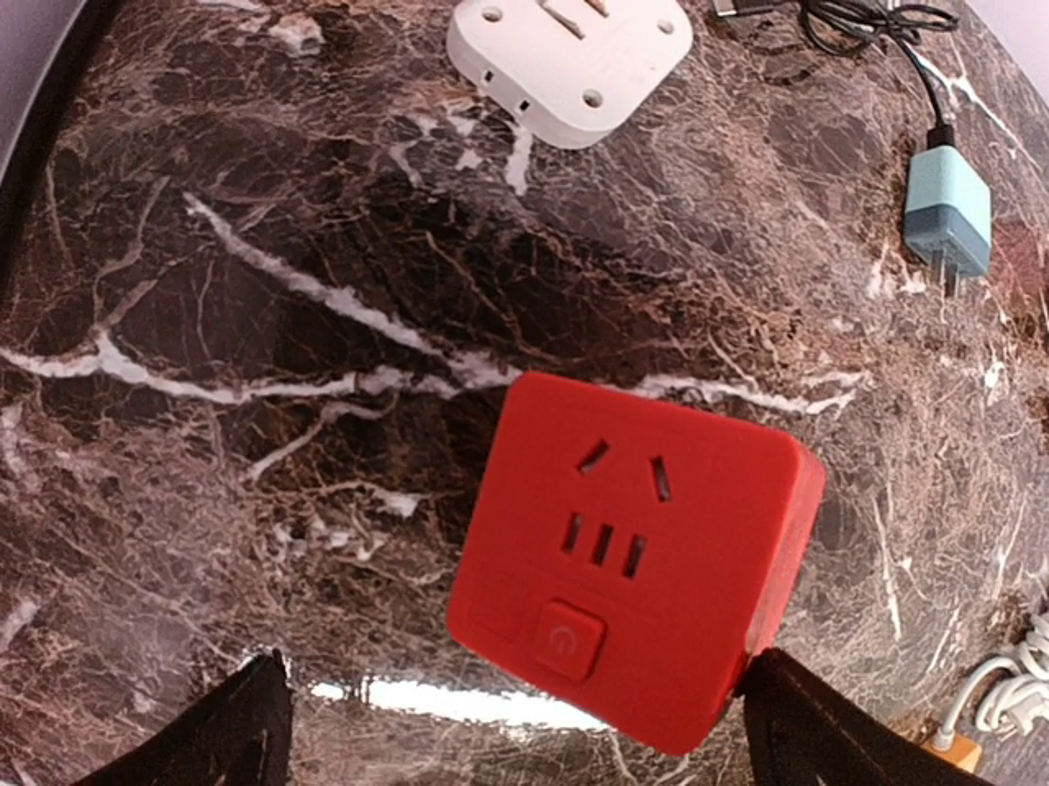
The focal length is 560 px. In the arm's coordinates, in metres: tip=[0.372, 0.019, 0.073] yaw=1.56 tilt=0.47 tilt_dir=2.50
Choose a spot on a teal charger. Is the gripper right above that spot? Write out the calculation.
Teal charger: at (948, 197)
Where the gripper would land: (509, 669)
Gap right in the picture ≈ 0.189 m
Gap up in the picture ≈ 0.126 m
Picture right, in the arm's axes = (cos(yaw), sin(yaw)) = (cos(1.56), sin(1.56)) = (0.011, 1.000)
Picture up, in the arm's axes = (-sin(yaw), cos(yaw)) = (-1.000, 0.011)
Move = gap right × picture right + gap up × picture up = 0.189 × (0.011, 1.000) + 0.126 × (-1.000, 0.011) = (-0.124, 0.190) m
New position = tip + move = (0.372, 0.019) + (-0.124, 0.190) = (0.248, 0.209) m
Distance to move = √((-0.124)² + 0.190²) = 0.227 m
Lined up (within 0.02 m)? 0.227 ≥ 0.02, so no
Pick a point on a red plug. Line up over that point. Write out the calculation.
Red plug: at (640, 536)
Where the gripper would land: (509, 669)
Gap right in the picture ≈ 0.021 m
Gap up in the picture ≈ 0.029 m
Picture right, in the arm's axes = (cos(yaw), sin(yaw)) = (cos(1.56), sin(1.56)) = (0.011, 1.000)
Picture up, in the arm's axes = (-sin(yaw), cos(yaw)) = (-1.000, 0.011)
Move = gap right × picture right + gap up × picture up = 0.021 × (0.011, 1.000) + 0.029 × (-1.000, 0.011) = (-0.029, 0.021) m
New position = tip + move = (0.372, 0.019) + (-0.029, 0.021) = (0.343, 0.040) m
Distance to move = √((-0.029)² + 0.021²) = 0.036 m
Lined up to begin with (within 0.02 m)? 0.036 ≥ 0.02, so no
